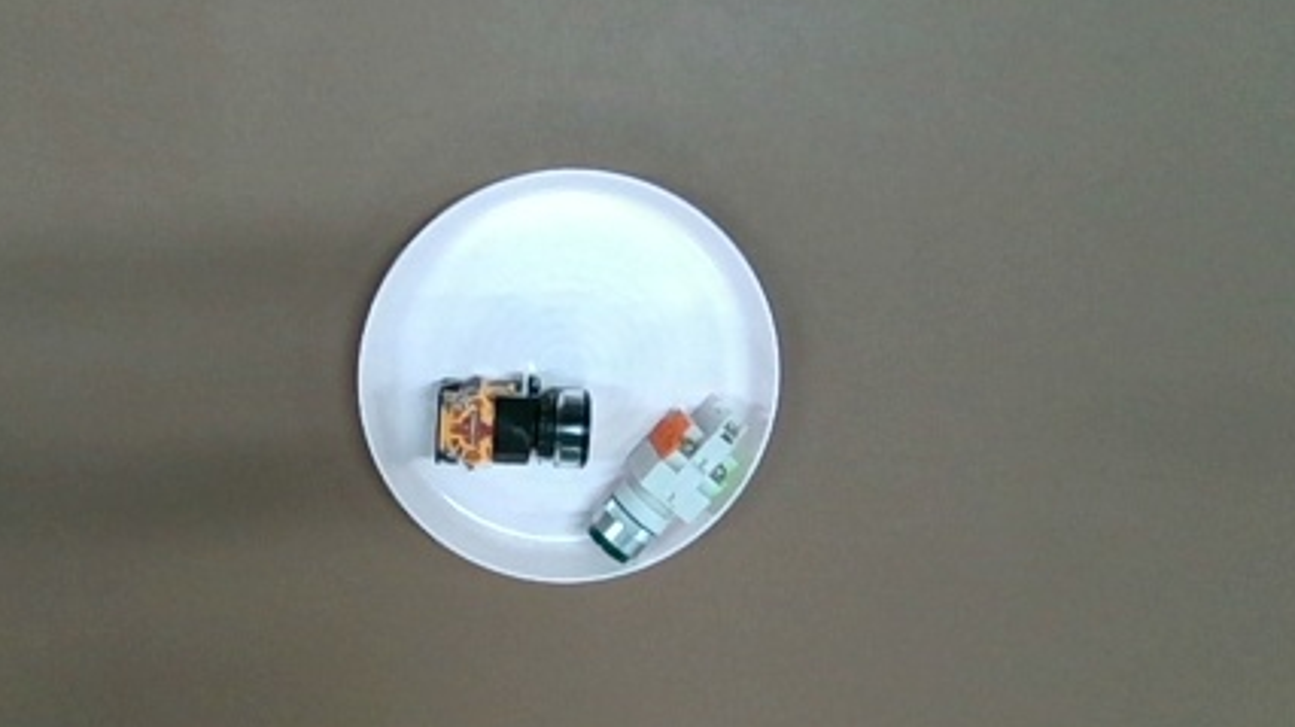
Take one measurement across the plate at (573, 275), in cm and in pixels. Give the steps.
Actual span ~ 18.6 cm
Opposite edges: (360, 377), (779, 377)
Apparent span = 779 - 360 = 419 px
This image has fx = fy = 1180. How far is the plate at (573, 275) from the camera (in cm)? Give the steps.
Distance from the camera = focal length * actual span / apparent span = 1180 * 18.6 / 419 = 52.4 cm
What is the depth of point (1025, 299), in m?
0.530
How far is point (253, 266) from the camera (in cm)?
52.0
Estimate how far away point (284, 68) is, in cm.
50.3
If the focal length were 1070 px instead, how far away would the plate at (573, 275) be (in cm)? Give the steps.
Distance from the camera = focal length * actual span / apparent span = 1070 * 18.6 / 419 = 47.5 cm
